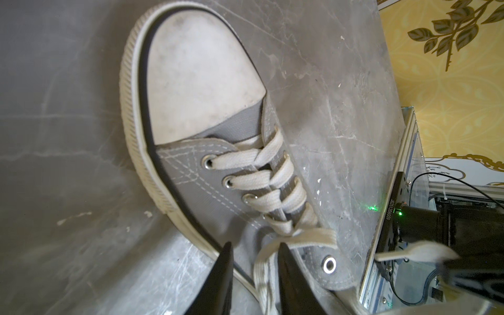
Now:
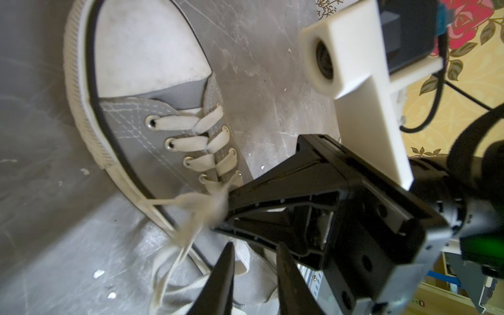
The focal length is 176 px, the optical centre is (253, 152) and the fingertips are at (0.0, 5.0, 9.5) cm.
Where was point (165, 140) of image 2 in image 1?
[223, 179]
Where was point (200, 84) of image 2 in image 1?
[256, 109]
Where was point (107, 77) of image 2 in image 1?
[161, 122]
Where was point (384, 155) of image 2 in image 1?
out of view
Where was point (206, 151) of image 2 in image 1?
[269, 187]
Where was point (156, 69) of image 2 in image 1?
[209, 103]
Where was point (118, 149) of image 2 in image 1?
[177, 195]
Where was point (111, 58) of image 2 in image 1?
[164, 101]
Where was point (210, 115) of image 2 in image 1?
[271, 144]
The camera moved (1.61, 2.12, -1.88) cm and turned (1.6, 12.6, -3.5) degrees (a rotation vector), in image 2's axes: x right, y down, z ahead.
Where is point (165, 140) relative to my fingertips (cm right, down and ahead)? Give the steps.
In image 1: (223, 179)
Lens distortion: small
Without the rotation = (223, 179) rotated by (-1.6, -12.6, 3.5) degrees = (179, 183)
Shift in y = 183 − 140 = 43 px
Pixels from centre = 183 − 152 = 31 px
Depth = (focal length × move down − pixels from centre × move ahead) / shift = (176 × 2.12 − 31 × (-1.88)) / 43 = (373.12 − (-58.28)) / 43 = 431.4 / 43 = 10.0 cm
Right of the camera = (x − centre x) × depth / focal length = (165 − 253) × 10.0 / 176 = -5.0 cm
Down from the camera = (y − centre y) × depth / focal length = (140 − 152) × 10.0 / 176 = -0.7 cm
From the fingertips = (right, down, depth) − fingertips = (-5.0, -0.7, 10.0) − (0.0, 5.0, 9.5) = (-5.0, -5.7, 0.5) cm
Between the fingers? no
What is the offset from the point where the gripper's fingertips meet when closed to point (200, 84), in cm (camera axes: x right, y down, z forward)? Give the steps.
In image 1: (256, 109)
Lens distortion: small
Without the rotation = (256, 109) rotated by (-1.6, -12.6, 3.5) degrees = (219, 112)
Shift in y = 112 − 84 = 28 px
Pixels from centre = 112 − 152 = -40 px
Depth = (focal length × move down − pixels from centre × move ahead) / shift = (176 × 2.12 − (-40) × (-1.88)) / 28 = (373.12 − 75.2) / 28 = 297.92 / 28 = 10.6 cm
Right of the camera ≈ -3.2 cm
Down from the camera ≈ -3.8 cm
From the fingertips = (right, down, depth) − fingertips = (-3.2, -3.8, 10.6) − (0.0, 5.0, 9.5) = (-3.2, -8.8, 1.1) cm
Between the fingers? no
